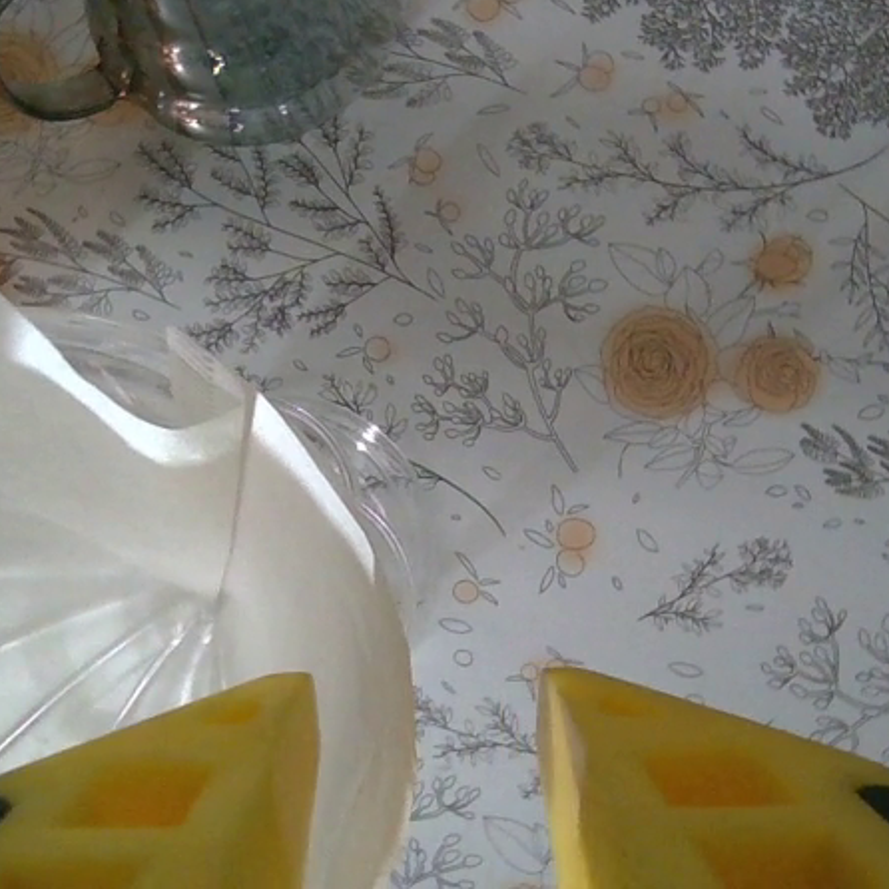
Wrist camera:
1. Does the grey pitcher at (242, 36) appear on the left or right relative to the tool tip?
Going by the photo, left.
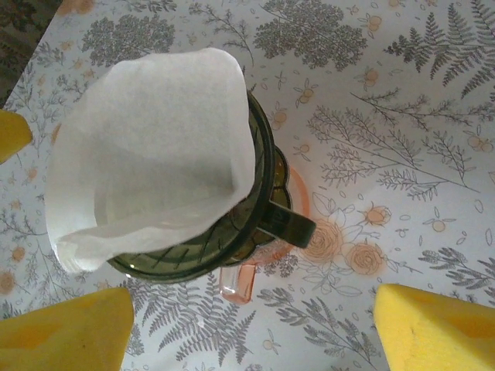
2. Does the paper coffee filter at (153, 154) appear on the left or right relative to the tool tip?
Going by the photo, left.
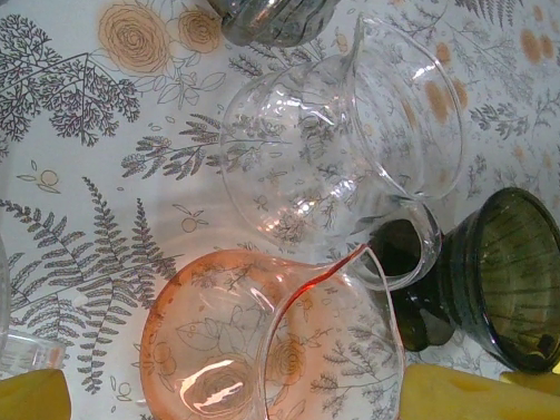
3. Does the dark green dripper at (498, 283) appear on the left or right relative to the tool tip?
Going by the photo, right.
